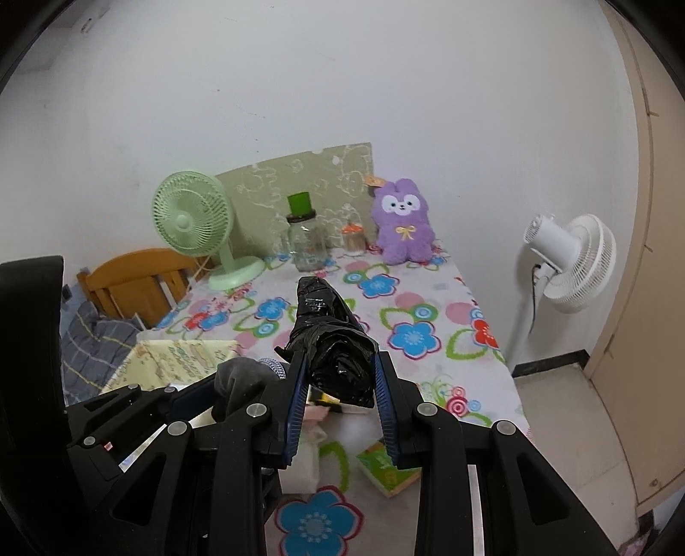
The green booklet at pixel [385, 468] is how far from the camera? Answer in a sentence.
From where the picture was taken, the green booklet at pixel [385, 468] is about 20.5 centimeters away.
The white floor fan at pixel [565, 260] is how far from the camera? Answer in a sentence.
From where the picture was taken, the white floor fan at pixel [565, 260] is about 49.4 centimeters away.
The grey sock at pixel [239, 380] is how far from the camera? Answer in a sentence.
From where the picture was taken, the grey sock at pixel [239, 380] is about 12.9 centimeters away.
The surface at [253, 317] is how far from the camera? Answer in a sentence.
From where the picture was taken, the surface at [253, 317] is about 51.1 centimeters away.
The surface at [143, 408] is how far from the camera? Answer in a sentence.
From where the picture was taken, the surface at [143, 408] is about 9.5 centimeters away.
